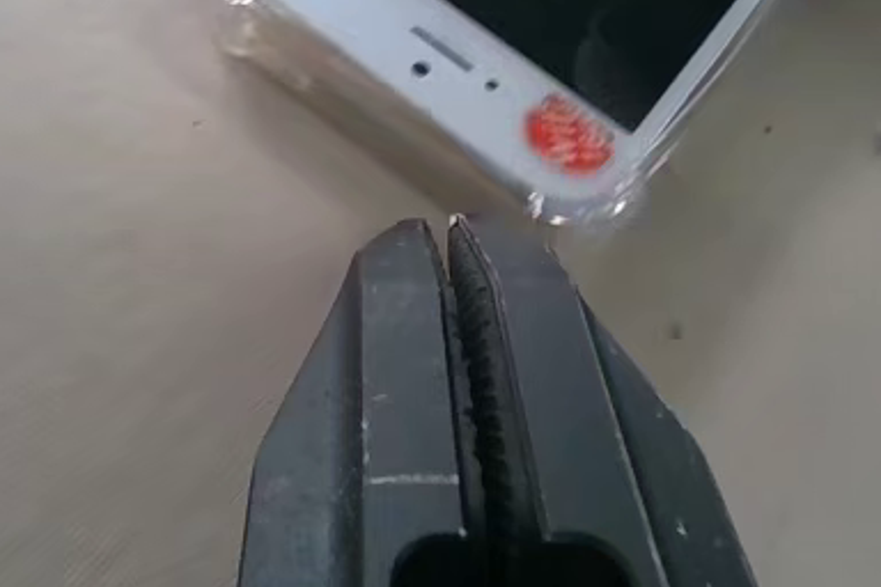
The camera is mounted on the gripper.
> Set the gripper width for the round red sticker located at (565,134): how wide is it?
11 millimetres
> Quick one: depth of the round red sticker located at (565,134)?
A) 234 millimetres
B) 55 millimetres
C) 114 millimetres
C) 114 millimetres
